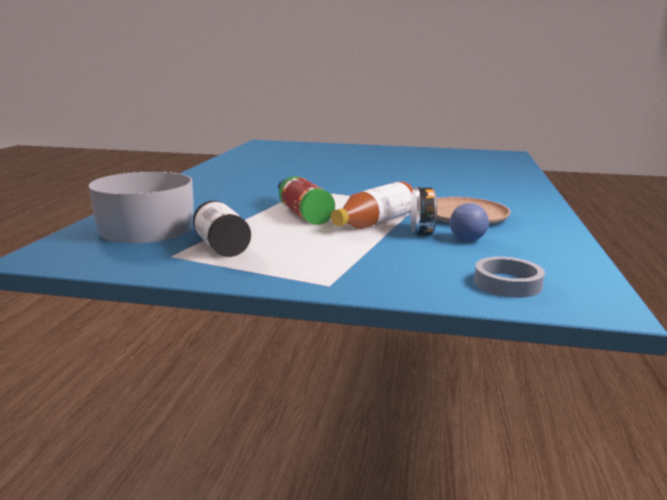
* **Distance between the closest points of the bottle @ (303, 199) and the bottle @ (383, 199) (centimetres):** 2.2 centimeters
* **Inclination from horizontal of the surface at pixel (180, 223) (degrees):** 84°
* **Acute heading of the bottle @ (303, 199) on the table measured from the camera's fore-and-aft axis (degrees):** 25°
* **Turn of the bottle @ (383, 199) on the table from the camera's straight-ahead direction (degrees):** 42°
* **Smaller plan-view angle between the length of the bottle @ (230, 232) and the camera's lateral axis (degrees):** 62°
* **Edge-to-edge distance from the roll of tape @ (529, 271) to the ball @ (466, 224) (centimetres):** 11.2 centimeters
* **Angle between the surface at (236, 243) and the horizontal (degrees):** 90°
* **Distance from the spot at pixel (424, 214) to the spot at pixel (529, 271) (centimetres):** 21.6 centimeters
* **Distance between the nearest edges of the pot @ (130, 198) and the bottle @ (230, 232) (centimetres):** 1.4 centimeters
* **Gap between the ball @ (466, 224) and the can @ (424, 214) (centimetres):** 2.4 centimeters
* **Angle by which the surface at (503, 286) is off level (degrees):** 90°
